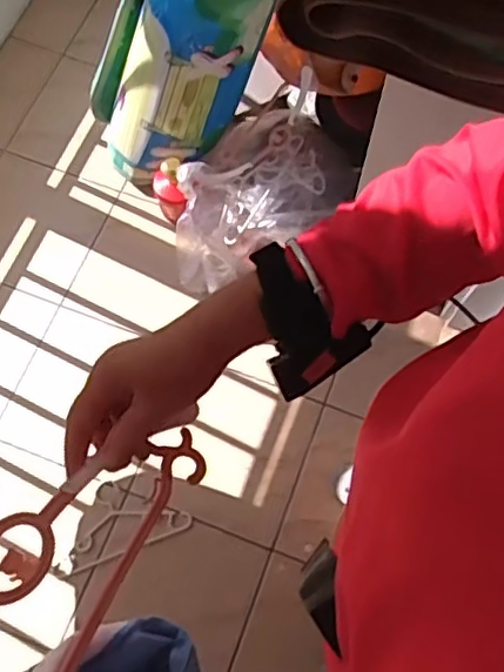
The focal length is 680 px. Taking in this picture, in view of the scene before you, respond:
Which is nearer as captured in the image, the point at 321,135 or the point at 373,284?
the point at 373,284

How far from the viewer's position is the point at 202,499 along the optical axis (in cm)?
132.2

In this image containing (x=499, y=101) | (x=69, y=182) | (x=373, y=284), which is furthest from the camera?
(x=69, y=182)

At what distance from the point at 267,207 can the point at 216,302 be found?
955 mm

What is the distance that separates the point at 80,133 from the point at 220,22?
1.771 feet

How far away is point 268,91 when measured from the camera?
4.844 feet

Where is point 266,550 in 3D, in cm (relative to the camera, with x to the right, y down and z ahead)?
(3.0, 40.3, 130.2)

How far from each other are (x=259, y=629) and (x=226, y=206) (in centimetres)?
80.7

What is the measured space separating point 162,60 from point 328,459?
2.609 feet

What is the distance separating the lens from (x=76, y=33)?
159.3 cm

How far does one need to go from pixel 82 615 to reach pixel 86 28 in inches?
50.90

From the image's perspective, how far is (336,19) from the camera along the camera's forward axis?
0.644 m

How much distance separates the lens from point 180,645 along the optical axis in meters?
0.614

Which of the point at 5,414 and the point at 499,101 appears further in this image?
the point at 5,414

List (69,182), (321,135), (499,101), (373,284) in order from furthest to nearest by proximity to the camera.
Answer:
(69,182), (321,135), (499,101), (373,284)

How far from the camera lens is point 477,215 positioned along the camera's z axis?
35.7cm

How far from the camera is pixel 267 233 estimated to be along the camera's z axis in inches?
53.19

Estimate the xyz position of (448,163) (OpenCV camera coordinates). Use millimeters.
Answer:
(109, -96, 365)

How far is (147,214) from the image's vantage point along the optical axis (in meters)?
1.467

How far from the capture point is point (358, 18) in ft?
2.072

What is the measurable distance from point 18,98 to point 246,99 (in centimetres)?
52.2

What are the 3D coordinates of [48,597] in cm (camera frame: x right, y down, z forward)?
(-36.4, 46.8, 126.1)

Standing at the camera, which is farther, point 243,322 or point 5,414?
point 5,414
